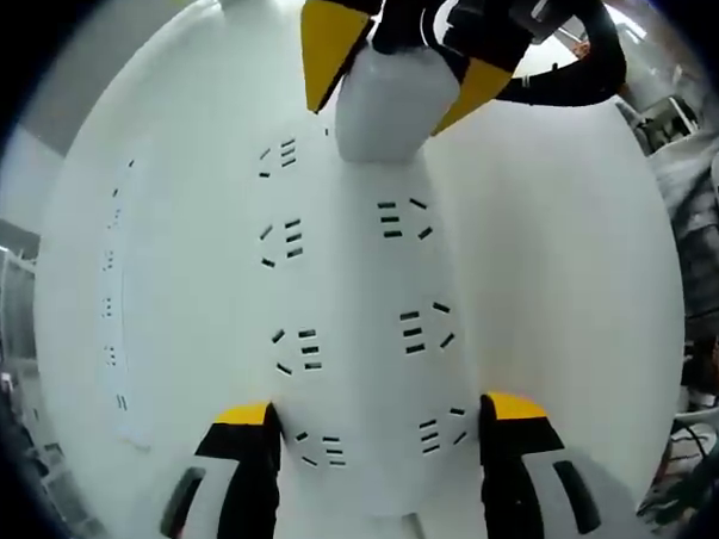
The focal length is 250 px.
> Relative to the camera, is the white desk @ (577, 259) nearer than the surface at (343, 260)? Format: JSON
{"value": false}
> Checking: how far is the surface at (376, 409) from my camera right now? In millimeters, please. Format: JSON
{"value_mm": 82}
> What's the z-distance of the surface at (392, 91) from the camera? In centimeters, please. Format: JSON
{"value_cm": 6.4}
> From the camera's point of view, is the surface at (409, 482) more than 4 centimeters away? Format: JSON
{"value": true}
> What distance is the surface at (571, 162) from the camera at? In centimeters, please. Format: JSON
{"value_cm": 13.5}
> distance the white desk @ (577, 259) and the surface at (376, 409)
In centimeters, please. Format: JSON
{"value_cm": 15.7}
